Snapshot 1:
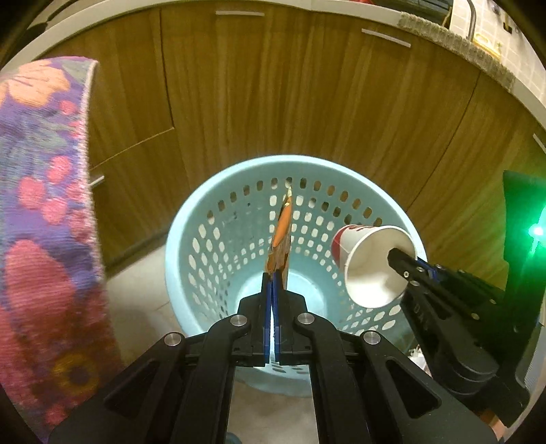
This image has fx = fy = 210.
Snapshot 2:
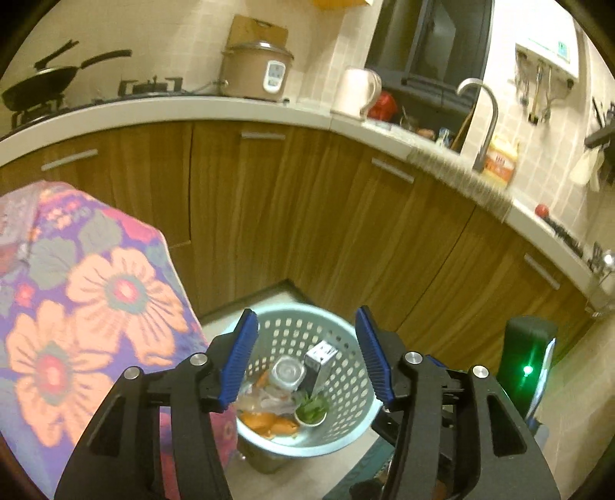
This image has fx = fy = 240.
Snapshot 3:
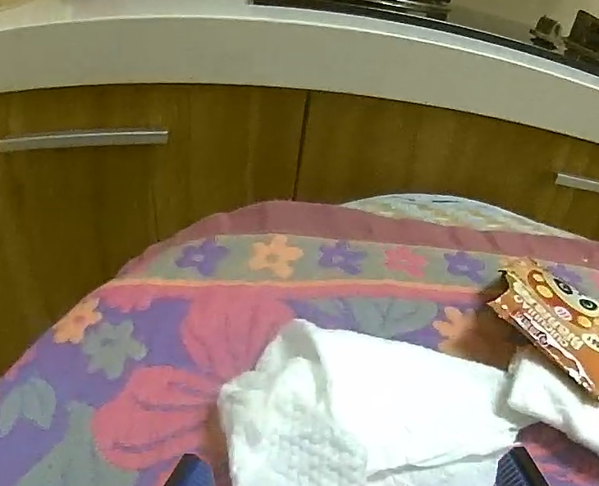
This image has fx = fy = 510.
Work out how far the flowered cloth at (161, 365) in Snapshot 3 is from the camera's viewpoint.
203 mm.

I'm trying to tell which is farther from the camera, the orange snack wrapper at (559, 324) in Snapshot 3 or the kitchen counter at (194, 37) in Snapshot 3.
The kitchen counter.

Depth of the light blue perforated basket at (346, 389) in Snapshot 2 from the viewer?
401 mm.

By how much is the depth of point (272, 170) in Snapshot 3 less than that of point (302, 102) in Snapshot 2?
730 mm.

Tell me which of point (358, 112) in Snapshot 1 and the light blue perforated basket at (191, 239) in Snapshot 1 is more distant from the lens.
Point (358, 112) in Snapshot 1.

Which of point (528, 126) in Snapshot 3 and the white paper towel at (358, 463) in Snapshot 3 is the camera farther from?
Point (528, 126) in Snapshot 3.

